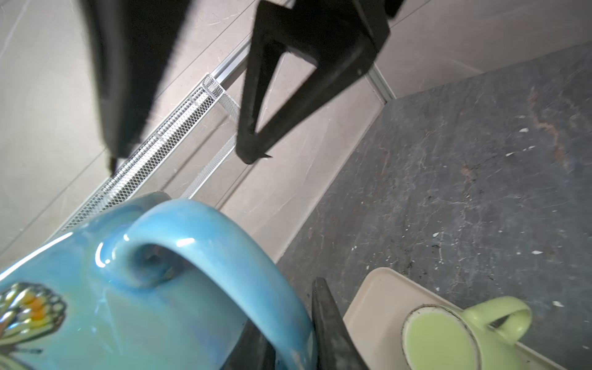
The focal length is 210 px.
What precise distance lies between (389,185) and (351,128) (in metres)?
0.30

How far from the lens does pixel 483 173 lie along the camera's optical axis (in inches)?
13.05

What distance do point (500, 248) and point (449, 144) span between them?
22.0 cm

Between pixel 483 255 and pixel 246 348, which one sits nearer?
pixel 246 348

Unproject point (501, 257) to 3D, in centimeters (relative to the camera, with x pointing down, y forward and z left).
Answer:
(9.4, 25.2, -25.1)

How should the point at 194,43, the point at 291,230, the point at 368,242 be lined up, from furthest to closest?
the point at 291,230 > the point at 194,43 > the point at 368,242

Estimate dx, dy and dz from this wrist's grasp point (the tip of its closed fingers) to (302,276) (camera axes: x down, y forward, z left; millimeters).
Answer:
(168, 387, -15)

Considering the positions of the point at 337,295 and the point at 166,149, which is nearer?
the point at 337,295

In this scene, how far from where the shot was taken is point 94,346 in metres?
0.07

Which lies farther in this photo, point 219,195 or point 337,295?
point 219,195

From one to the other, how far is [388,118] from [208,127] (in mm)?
526

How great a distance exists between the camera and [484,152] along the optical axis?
35.1 centimetres

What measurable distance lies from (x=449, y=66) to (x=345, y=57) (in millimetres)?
662

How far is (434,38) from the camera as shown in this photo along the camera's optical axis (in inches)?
21.08

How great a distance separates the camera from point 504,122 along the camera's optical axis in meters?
0.36

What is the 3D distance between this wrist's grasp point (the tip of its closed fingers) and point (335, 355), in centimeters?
4.4

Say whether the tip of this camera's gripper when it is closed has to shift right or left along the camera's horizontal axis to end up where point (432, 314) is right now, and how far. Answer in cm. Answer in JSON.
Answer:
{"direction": "right", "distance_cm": 11.9}

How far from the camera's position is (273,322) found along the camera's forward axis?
59 mm

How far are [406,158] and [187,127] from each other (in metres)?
0.51

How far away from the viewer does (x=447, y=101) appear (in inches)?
19.54

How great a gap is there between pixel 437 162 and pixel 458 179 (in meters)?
0.06

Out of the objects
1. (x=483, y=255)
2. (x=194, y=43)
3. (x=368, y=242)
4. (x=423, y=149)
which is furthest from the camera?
(x=194, y=43)

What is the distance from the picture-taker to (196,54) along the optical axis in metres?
0.51

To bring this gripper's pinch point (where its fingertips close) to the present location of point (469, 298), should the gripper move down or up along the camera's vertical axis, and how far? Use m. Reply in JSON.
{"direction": "down", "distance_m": 0.088}

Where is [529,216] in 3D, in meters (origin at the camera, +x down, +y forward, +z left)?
(0.048, 0.257, -0.291)

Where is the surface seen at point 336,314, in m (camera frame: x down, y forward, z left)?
(0.043, 0.068, -0.013)

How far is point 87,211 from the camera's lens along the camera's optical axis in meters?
0.41
